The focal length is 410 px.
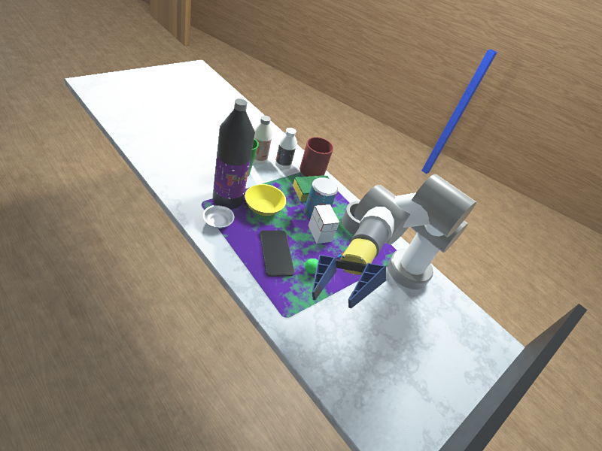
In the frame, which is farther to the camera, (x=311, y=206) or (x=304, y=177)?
(x=304, y=177)

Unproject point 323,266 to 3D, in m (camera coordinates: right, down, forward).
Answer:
(0.040, 0.073, 0.743)

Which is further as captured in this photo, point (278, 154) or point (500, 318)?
point (500, 318)

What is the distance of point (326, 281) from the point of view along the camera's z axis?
0.729m

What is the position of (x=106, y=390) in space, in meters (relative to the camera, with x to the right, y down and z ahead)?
(-0.760, 0.646, 1.622)

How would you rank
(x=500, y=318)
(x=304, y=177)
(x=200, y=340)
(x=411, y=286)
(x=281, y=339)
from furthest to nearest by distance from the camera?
1. (x=500, y=318)
2. (x=200, y=340)
3. (x=304, y=177)
4. (x=411, y=286)
5. (x=281, y=339)

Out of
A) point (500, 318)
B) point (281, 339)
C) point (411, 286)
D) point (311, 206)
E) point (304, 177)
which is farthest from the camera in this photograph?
point (500, 318)

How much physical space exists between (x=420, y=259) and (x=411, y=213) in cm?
24.7

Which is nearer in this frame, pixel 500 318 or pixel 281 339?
pixel 281 339

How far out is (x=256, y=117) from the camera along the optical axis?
4.965ft

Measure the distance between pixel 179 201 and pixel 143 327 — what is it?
36.89 inches

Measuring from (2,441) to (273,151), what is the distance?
1372 millimetres

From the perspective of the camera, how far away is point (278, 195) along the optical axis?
47.41 inches

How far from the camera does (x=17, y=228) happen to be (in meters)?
2.038

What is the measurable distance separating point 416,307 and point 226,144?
0.632 m

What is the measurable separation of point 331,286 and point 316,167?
1.382ft

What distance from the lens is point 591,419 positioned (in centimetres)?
202.0

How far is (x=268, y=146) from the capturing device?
129.0 cm

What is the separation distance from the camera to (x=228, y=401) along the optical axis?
1.698 meters

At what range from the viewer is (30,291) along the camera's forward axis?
1831 mm

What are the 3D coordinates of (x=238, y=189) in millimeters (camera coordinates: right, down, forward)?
(-167, -96, 1119)

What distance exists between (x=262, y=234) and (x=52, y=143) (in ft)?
6.662

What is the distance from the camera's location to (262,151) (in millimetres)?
1293
